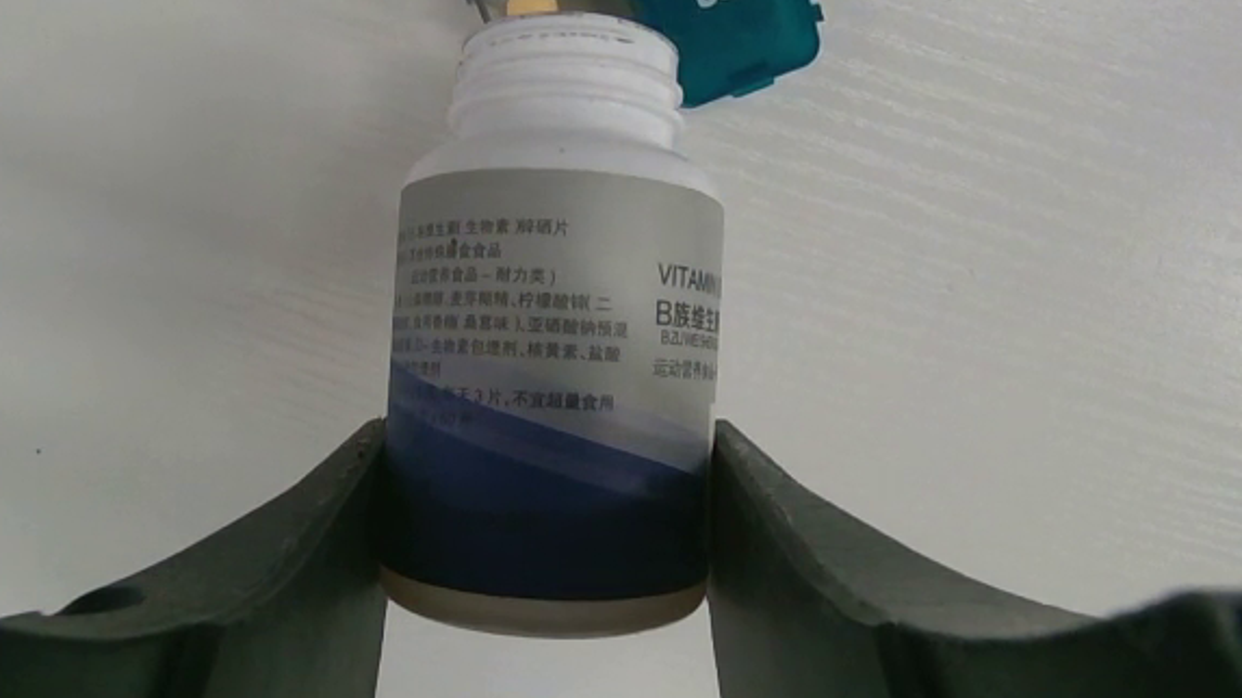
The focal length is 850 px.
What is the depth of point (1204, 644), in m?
0.033
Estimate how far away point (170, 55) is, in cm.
18.2
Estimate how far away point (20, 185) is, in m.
0.197
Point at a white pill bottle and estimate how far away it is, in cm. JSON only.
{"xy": [560, 230], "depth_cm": 11.0}
